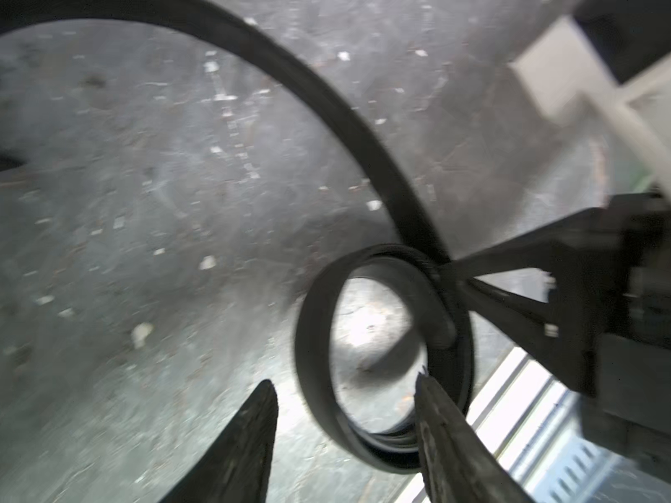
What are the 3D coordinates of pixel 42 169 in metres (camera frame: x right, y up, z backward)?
(-0.159, 0.042, -0.159)

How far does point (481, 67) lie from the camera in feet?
0.693

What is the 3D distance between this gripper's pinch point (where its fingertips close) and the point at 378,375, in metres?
0.108

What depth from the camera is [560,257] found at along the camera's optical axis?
10.9 centimetres

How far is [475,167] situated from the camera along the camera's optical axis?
211 mm

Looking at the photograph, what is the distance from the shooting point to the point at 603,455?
0.761 ft

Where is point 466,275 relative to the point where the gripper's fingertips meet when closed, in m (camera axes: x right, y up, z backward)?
(0.071, 0.035, -0.061)

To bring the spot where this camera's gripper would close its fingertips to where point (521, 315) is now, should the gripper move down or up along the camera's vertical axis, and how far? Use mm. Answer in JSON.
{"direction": "up", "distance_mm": 19}

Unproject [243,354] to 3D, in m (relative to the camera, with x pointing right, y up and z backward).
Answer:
(-0.057, -0.060, -0.179)

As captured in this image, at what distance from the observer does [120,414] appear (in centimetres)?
16.7

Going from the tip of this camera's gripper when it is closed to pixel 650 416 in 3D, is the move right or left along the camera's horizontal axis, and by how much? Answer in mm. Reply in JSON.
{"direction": "right", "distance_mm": 87}

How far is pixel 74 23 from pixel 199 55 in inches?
2.58

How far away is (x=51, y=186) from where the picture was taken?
0.160 meters

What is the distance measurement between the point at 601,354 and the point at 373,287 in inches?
4.78

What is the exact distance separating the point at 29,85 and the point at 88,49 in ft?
0.115

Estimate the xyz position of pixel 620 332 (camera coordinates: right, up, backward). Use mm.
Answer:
(103, -27, -98)

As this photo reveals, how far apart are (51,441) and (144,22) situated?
0.743 feet

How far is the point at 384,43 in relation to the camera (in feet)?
0.642

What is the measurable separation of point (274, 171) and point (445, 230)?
0.420ft

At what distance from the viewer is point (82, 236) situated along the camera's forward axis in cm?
16.3

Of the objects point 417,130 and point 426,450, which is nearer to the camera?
point 426,450

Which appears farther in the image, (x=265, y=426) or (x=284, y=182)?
(x=284, y=182)

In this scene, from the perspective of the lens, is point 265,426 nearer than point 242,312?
Yes

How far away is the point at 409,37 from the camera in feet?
0.654

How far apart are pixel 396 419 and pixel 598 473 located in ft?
0.626
